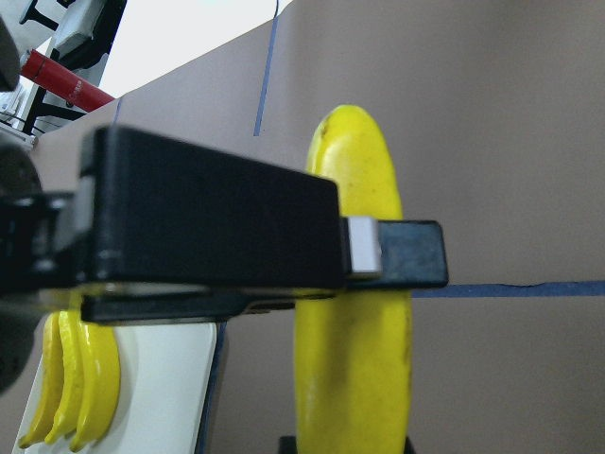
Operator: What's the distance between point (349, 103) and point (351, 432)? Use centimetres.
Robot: 40.7 cm.
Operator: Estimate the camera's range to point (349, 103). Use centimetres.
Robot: 47.3 cm.
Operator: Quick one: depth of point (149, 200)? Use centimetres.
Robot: 7.1 cm.
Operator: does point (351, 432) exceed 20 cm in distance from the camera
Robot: Nope.
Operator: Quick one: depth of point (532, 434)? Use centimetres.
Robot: 27.8 cm.
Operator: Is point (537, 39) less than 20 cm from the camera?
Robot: Nope.
